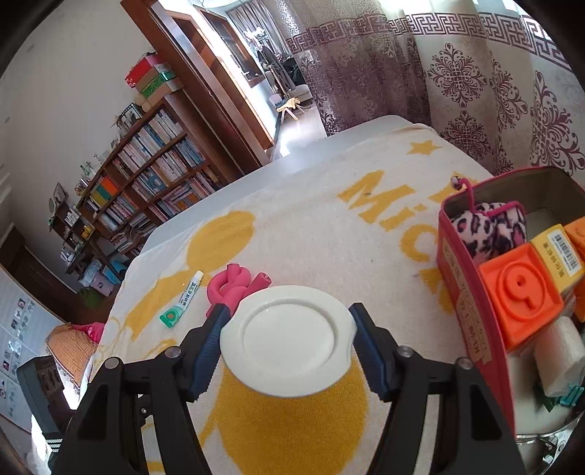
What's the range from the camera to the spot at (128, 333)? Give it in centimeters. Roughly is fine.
32 centimeters.
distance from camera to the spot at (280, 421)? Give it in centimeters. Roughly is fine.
14 centimeters.
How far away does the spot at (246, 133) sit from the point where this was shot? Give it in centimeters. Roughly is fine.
144 centimeters.
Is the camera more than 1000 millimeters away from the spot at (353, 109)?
No.
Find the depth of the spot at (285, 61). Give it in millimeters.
2968 millimeters.
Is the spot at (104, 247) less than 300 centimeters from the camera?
Yes.
